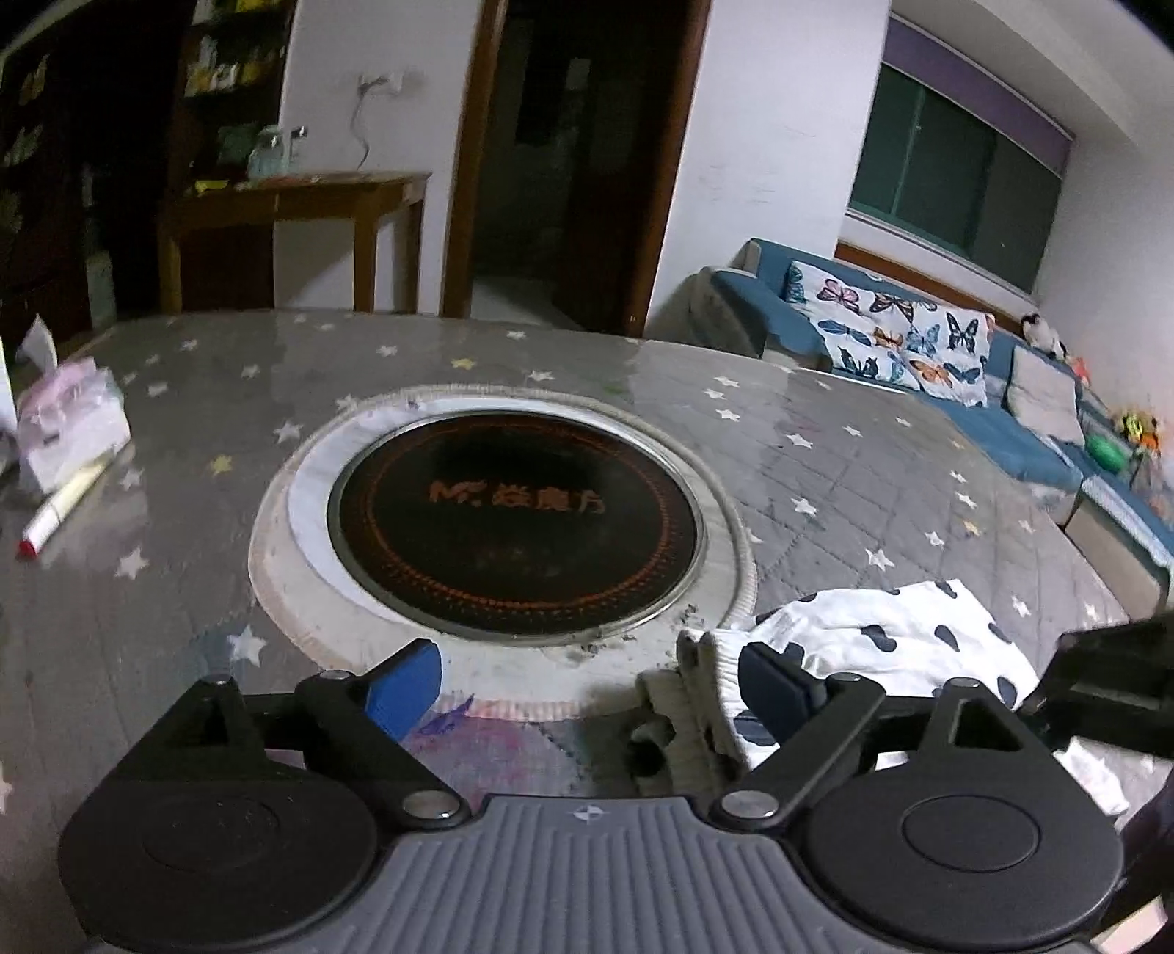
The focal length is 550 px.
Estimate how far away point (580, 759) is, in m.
0.205
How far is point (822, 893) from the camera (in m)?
0.046
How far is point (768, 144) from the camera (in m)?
1.732
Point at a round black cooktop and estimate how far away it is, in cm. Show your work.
Pixel: (515, 528)
Edges: (330, 508), (698, 545)
Apparent span = √((698 − 330)² + (545 − 508)²) = 370 px
Real span ≈ 22.8 cm
Distance from the camera = focal length × real span / apparent span = 550 × 22.8 / 370 = 33.9 cm
